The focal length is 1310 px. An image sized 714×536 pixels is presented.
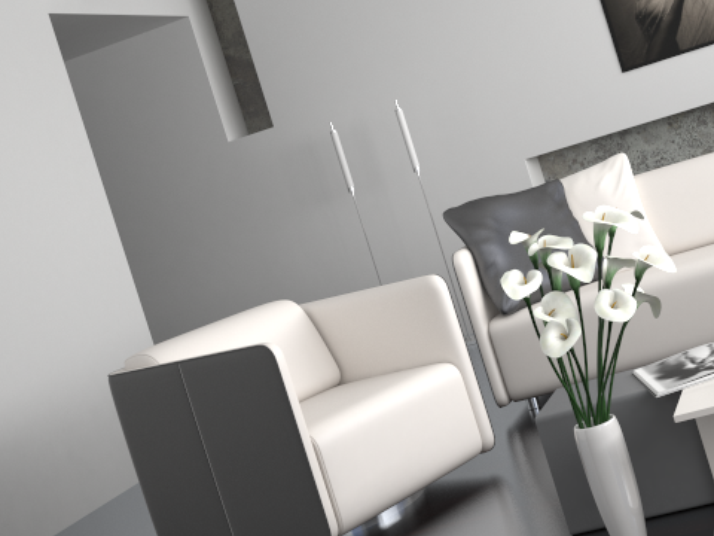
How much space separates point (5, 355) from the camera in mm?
5684

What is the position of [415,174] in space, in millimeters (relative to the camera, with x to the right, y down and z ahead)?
(338, -534, 7504)

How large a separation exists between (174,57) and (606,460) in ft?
17.9

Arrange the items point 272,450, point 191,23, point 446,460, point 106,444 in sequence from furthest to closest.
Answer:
point 191,23, point 106,444, point 446,460, point 272,450

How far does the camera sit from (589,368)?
4.78 m

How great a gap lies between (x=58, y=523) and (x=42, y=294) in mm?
997

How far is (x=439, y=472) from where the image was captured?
4.12 m

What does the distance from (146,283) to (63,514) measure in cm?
268

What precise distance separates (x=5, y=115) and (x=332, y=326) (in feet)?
7.37

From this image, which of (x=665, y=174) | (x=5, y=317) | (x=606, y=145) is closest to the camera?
(x=665, y=174)

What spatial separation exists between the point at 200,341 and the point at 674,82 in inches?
139

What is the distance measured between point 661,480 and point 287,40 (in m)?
4.94

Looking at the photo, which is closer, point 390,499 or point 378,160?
point 390,499

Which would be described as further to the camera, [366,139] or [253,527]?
[366,139]

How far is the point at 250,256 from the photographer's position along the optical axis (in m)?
7.98

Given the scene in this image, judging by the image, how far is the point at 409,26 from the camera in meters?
7.36

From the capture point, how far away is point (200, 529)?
13.9 feet

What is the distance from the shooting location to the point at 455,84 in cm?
732

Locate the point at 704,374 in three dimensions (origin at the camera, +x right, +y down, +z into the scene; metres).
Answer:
(0.83, 0.26, 3.09)

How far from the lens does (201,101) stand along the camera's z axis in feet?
26.0

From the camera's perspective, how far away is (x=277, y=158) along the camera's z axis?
7803 mm

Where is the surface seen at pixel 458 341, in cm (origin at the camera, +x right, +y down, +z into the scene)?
(33, 24, 427)

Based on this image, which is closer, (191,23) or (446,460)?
(446,460)
